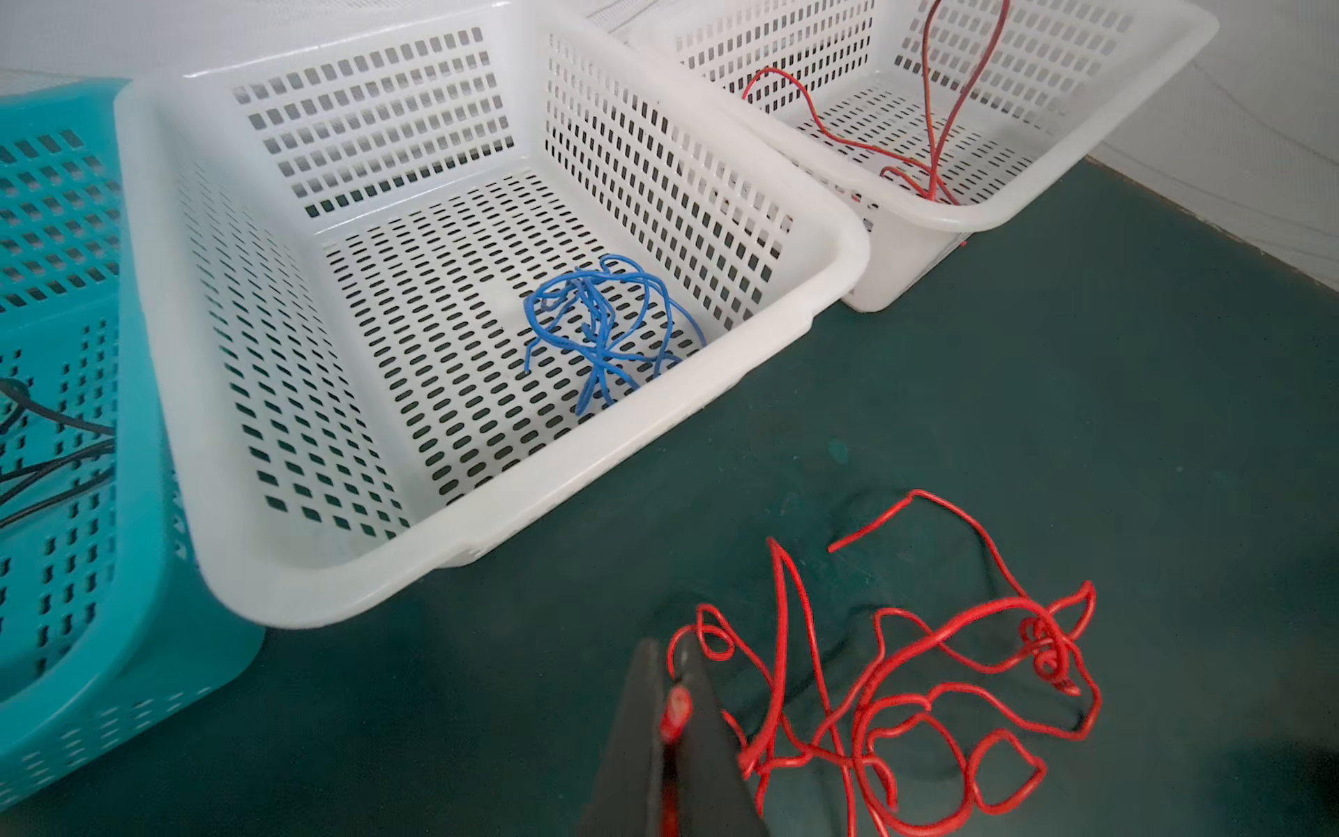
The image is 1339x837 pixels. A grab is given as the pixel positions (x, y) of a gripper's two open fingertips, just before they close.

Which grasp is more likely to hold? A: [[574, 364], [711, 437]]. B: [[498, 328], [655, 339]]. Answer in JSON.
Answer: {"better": "B", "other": "finger_hits_object"}

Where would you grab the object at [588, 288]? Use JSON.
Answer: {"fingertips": [[539, 310], [635, 347]]}

